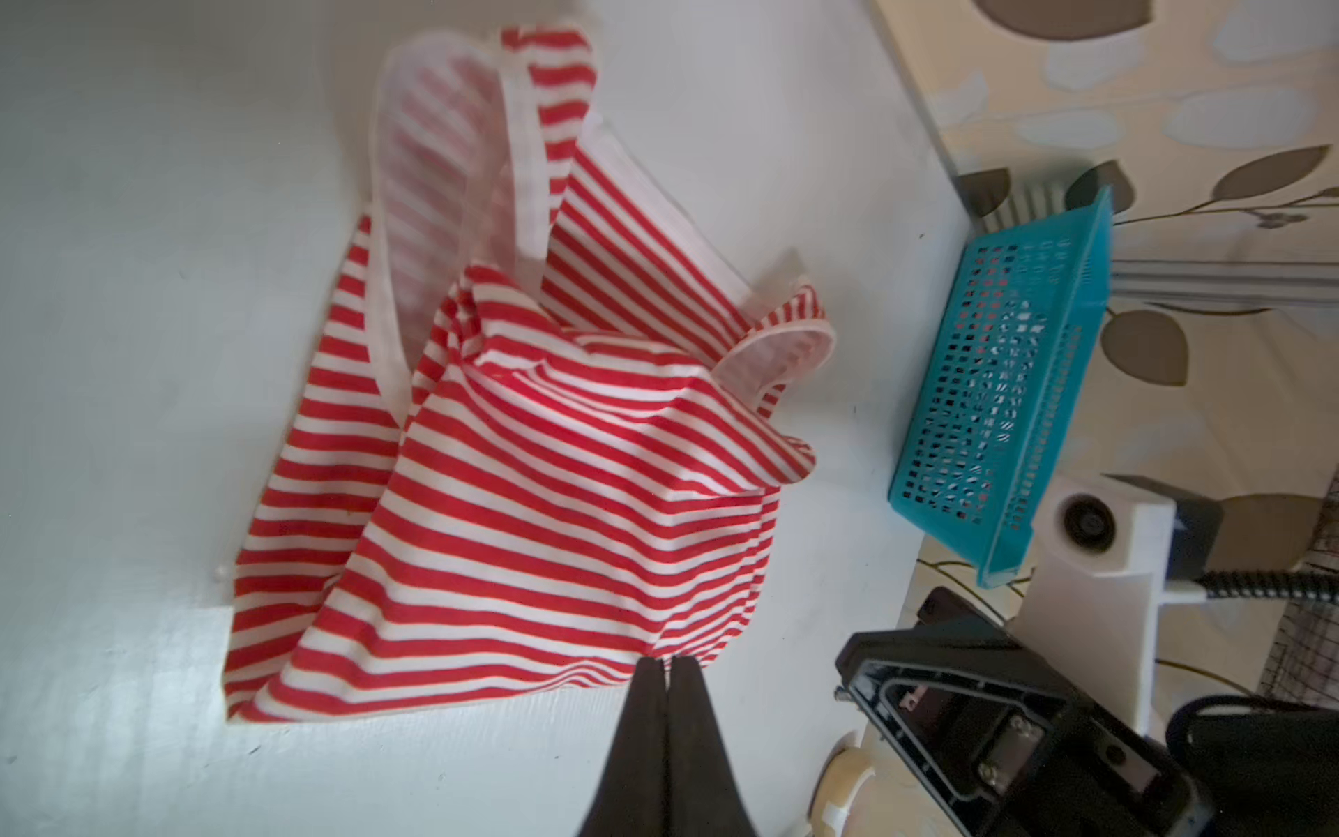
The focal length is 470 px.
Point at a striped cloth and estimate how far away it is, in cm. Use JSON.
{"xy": [513, 524], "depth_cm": 16.1}
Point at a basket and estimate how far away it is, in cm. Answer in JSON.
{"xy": [1020, 326], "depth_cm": 42.7}
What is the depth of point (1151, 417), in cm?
55.0
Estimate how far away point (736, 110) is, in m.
0.232
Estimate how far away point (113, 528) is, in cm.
12.0
